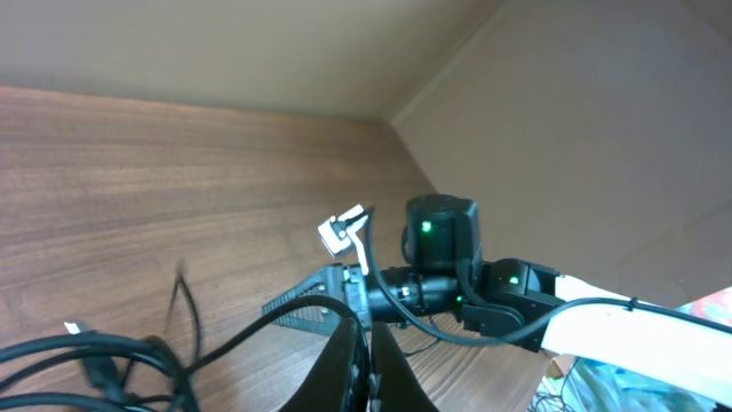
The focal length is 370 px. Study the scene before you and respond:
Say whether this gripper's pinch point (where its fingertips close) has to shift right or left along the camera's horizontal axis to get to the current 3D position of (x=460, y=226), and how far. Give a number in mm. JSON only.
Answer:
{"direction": "right", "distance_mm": 90}

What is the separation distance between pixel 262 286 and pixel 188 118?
321 millimetres

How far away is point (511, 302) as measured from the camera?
34.0 centimetres

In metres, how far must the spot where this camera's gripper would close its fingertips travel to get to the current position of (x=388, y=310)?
0.285

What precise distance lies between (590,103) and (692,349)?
0.664 meters

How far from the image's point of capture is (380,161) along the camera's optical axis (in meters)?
0.959

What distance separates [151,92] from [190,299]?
1.181 feet

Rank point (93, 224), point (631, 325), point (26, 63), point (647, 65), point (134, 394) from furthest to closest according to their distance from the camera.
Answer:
1. point (647, 65)
2. point (26, 63)
3. point (93, 224)
4. point (134, 394)
5. point (631, 325)

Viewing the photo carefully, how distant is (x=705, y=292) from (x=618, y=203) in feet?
0.770

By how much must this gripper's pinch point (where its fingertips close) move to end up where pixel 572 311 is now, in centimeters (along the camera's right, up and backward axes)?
(18.1, -5.8, -22.7)

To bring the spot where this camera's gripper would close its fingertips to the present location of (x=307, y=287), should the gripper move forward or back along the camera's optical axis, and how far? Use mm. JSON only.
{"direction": "forward", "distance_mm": 260}

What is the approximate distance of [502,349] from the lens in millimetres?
821

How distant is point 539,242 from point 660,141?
327 mm

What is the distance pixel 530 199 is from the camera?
0.919 metres

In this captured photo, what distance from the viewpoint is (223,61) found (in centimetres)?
62.8

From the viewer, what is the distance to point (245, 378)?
1.467 ft

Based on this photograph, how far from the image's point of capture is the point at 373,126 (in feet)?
3.437

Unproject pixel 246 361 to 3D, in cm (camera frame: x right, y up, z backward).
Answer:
(-15.0, -19.1, -46.0)

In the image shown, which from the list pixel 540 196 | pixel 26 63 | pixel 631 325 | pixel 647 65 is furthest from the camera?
pixel 540 196

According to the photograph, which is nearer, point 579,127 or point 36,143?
point 36,143

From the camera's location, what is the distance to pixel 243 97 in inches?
28.48

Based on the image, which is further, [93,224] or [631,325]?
[93,224]

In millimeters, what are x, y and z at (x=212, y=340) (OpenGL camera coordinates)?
(-187, -162, -448)

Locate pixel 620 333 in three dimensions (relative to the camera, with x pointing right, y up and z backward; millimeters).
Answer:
(215, -107, -311)

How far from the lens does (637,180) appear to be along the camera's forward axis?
30.96 inches

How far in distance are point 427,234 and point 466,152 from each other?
2.286 ft
